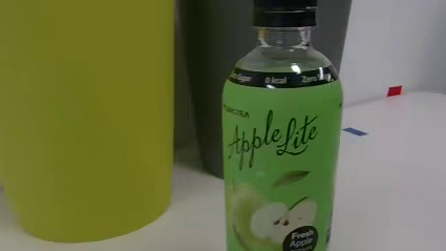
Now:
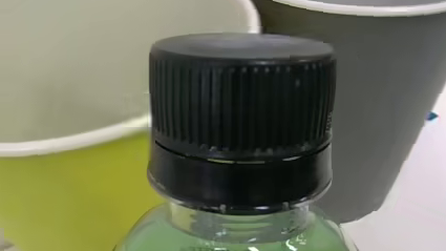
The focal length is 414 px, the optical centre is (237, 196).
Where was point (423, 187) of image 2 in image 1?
[352, 166]
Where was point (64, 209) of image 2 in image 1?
[26, 28]
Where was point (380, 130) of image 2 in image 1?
hidden
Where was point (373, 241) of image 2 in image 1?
hidden
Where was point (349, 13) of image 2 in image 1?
out of view
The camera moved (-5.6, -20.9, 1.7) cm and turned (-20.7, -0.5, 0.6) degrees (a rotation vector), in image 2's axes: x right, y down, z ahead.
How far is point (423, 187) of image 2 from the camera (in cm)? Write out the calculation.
In image 1: (352, 166)
Lens distortion: small
Corrected for the turn = (352, 166) rotated by (20.7, 0.5, -0.6) degrees = (366, 3)
Disparity in y = 3 − 187 = -184 px
Pixels from centre = 3 − 196 = -193 px
Depth = (focal length × move down − pixels from centre × move ahead) / disparity = (414 × (-20.9) − (-193) × 1.7) / (-184) = (-8652.6 − (-328.1)) / (-184) = -8324.5 / (-184) = 45.2 cm
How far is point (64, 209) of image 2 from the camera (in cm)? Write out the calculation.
In image 1: (26, 28)
Lens distortion: small
Corrected for the turn = (26, 28) rotated by (20.7, 0.5, -0.6) degrees = (-27, -182)
Disparity in y = -182 − 209 = -391 px
Pixels from centre = -182 − 196 = -378 px
Depth = (focal length × move down − pixels from centre × move ahead) / disparity = (414 × (-20.9) − (-378) × 1.7) / (-391) = (-8652.6 − (-642.6)) / (-391) = -8010 / (-391) = 20.5 cm
